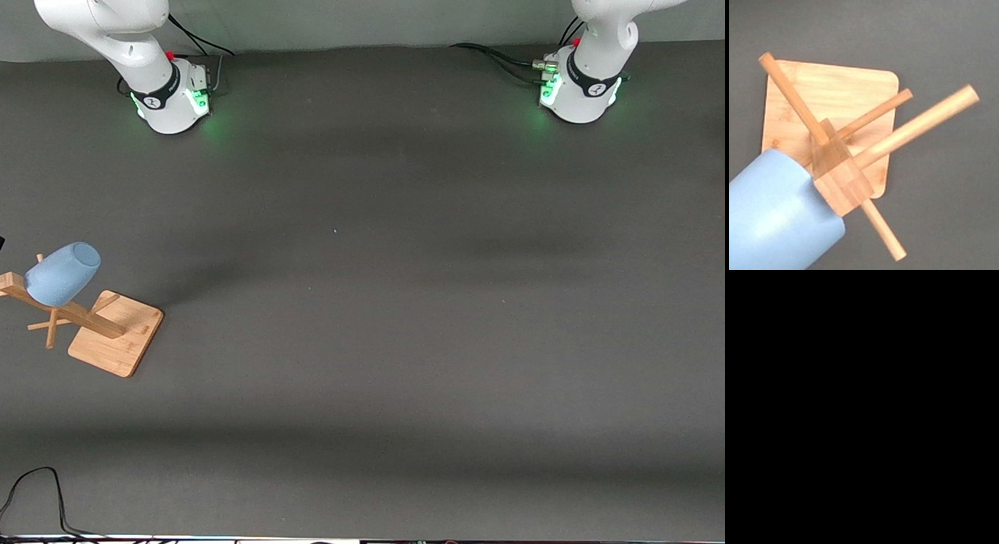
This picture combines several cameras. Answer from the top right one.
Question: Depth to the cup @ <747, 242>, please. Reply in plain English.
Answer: Looks like 25.9 cm.

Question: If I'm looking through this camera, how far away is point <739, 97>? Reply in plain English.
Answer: The depth is 57.2 cm.

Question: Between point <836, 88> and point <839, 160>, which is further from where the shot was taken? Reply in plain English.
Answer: My answer is point <836, 88>.

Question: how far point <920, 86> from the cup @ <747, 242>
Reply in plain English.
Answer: Looks like 38.5 cm.

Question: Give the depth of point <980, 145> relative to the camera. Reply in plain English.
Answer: The camera is 61.4 cm from point <980, 145>.

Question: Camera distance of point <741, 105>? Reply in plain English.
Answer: Estimated at 57.3 cm.

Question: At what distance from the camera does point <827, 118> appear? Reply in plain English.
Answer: Estimated at 57.6 cm.

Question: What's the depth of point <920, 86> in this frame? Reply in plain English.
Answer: Maybe 59.8 cm.

